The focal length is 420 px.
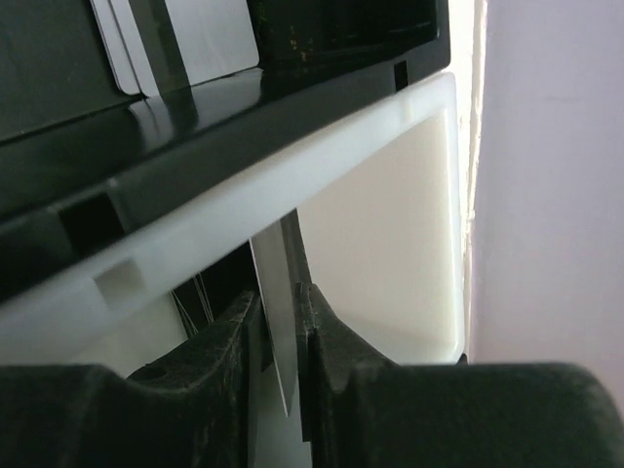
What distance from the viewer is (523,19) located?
367 mm

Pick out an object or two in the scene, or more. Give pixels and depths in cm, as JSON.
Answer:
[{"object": "white bin", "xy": [372, 214], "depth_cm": 17.1}, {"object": "black bin", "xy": [1, 117], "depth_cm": 10.9}]

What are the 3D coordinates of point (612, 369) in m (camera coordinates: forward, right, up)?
(0.396, 0.280, -0.126)

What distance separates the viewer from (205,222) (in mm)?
72

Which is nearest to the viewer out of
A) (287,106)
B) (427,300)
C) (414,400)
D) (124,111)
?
(414,400)

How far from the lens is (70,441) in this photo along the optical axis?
2.9cm

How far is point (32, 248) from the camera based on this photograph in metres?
0.053

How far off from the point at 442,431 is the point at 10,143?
0.416ft

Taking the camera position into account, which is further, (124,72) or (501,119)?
(501,119)

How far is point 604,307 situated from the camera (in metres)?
0.387

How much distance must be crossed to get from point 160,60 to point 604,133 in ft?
1.194

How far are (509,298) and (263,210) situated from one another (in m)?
0.423

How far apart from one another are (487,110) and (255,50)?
11.78 inches

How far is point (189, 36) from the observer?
0.149 m

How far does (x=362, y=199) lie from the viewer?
169 millimetres

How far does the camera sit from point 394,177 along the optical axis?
6.17 inches

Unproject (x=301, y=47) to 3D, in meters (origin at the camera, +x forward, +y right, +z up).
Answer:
(0.161, -0.004, 0.071)

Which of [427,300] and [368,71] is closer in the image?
[368,71]
